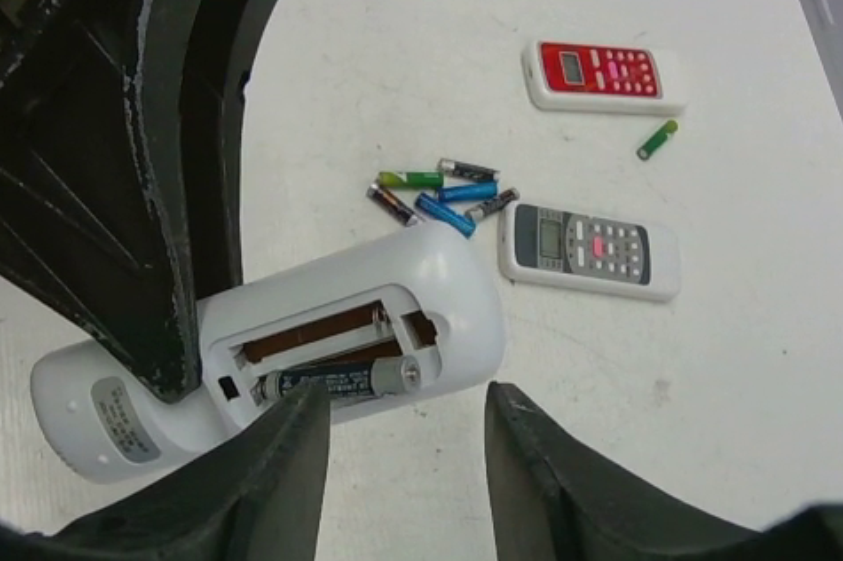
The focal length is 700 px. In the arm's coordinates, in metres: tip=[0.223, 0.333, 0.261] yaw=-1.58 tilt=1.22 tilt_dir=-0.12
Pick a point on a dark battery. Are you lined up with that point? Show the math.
Dark battery: pixel (380, 377)
Going straight down, the gripper lands at: (358, 433)
Offset right in the picture ≈ 0.001 m
Offset up in the picture ≈ 0.011 m
Picture right, in the arm's axes = (cos(yaw), sin(yaw)) = (cos(-1.58), sin(-1.58)) = (-0.009, -1.000)
Picture up, in the arm's axes = (-sin(yaw), cos(yaw)) = (1.000, -0.009)
Move = offset right × picture right + offset up × picture up = 0.001 × (-0.009, -1.000) + 0.011 × (1.000, -0.009) = (0.011, -0.001) m
Goal = tip + move = (0.223, 0.333) + (0.011, -0.001) = (0.234, 0.332) m
Length of the move = √(0.011² + (-0.001)²) = 0.011 m
Lined up (within 0.02 m)? 0.011 < 0.02, so yes
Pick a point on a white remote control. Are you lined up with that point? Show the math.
White remote control: pixel (561, 247)
Going straight down, the gripper lands at: (358, 433)
Offset right in the picture ≈ 0.177 m
Offset up in the picture ≈ 0.163 m
Picture right, in the arm's axes = (cos(yaw), sin(yaw)) = (cos(-1.58), sin(-1.58)) = (-0.009, -1.000)
Picture up, in the arm's axes = (-sin(yaw), cos(yaw)) = (1.000, -0.009)
Move = offset right × picture right + offset up × picture up = 0.177 × (-0.009, -1.000) + 0.163 × (1.000, -0.009) = (0.161, -0.178) m
Goal = tip + move = (0.223, 0.333) + (0.161, -0.178) = (0.384, 0.155) m
Length of the move = √(0.161² + (-0.178)²) = 0.240 m
Lined up (within 0.02 m)? 0.240 ≥ 0.02, so no
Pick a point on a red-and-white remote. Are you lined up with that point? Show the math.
Red-and-white remote: pixel (590, 79)
Going straight down, the gripper lands at: (358, 433)
Offset right in the picture ≈ 0.208 m
Offset up in the picture ≈ 0.302 m
Picture right, in the arm's axes = (cos(yaw), sin(yaw)) = (cos(-1.58), sin(-1.58)) = (-0.009, -1.000)
Picture up, in the arm's axes = (-sin(yaw), cos(yaw)) = (1.000, -0.009)
Move = offset right × picture right + offset up × picture up = 0.208 × (-0.009, -1.000) + 0.302 × (1.000, -0.009) = (0.300, -0.211) m
Goal = tip + move = (0.223, 0.333) + (0.300, -0.211) = (0.523, 0.122) m
Length of the move = √(0.300² + (-0.211)²) = 0.367 m
Lined up (within 0.02 m)? 0.367 ≥ 0.02, so no
